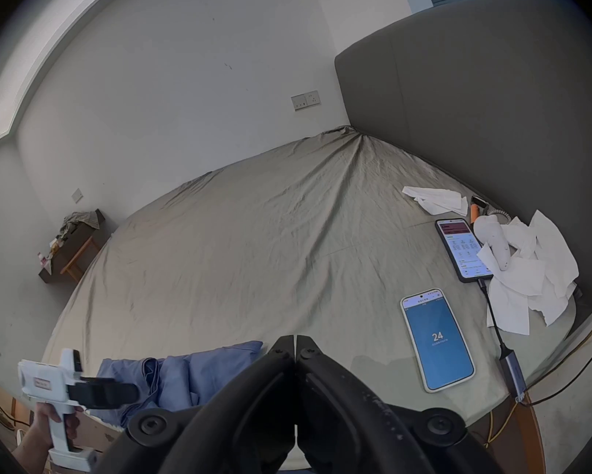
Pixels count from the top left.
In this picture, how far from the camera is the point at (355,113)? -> 1.052 meters
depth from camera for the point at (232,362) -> 0.273 meters
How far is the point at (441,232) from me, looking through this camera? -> 0.358 meters
